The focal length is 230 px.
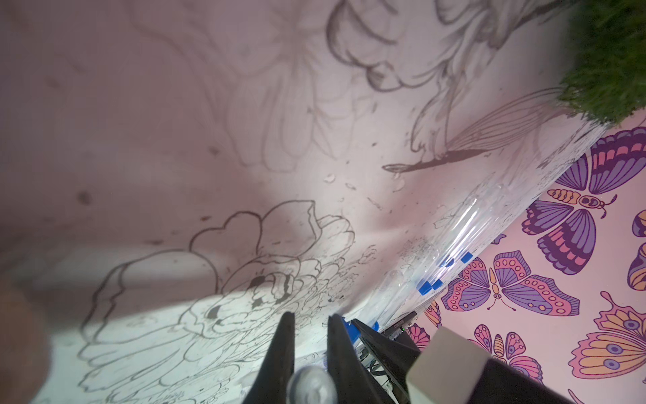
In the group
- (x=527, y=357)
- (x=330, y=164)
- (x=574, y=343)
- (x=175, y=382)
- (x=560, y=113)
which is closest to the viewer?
(x=330, y=164)

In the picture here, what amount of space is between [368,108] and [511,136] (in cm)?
14.8

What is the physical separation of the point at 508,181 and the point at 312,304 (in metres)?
0.241

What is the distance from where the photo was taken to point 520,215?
605mm

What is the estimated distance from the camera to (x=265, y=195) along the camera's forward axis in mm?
65

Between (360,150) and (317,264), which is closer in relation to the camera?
(360,150)

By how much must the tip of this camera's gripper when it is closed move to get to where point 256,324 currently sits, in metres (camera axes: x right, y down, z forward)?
(-0.028, 0.010, 0.020)

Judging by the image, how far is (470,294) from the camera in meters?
0.681

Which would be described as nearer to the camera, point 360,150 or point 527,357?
point 360,150

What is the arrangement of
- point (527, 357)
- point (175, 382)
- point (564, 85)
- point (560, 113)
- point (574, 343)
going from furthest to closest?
1. point (527, 357)
2. point (574, 343)
3. point (560, 113)
4. point (564, 85)
5. point (175, 382)

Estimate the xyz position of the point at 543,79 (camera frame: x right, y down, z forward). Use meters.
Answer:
(0.126, -0.060, 0.123)

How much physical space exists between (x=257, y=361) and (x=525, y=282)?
748 millimetres

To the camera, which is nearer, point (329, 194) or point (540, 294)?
point (329, 194)

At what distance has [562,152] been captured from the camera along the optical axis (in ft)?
1.055

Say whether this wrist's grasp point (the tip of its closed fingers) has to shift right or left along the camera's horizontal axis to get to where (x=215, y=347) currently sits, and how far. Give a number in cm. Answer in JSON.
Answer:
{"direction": "left", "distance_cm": 4.5}

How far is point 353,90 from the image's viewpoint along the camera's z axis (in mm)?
59

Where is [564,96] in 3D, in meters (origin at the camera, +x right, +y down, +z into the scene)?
(0.174, -0.065, 0.156)

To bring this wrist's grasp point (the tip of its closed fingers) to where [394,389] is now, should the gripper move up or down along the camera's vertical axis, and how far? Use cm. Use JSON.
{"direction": "down", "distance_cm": 15.1}

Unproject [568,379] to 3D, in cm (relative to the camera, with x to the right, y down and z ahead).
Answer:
(60.3, 39.8, 53.2)

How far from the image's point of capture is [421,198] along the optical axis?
133 millimetres

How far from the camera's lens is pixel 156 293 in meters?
0.065

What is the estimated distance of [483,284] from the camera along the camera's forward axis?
0.658 metres

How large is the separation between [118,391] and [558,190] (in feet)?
2.712

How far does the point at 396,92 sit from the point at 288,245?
0.061 meters

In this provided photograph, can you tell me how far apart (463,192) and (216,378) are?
20.4cm

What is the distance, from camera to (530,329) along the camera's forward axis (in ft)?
1.908

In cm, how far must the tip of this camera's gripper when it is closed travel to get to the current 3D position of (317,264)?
2.6
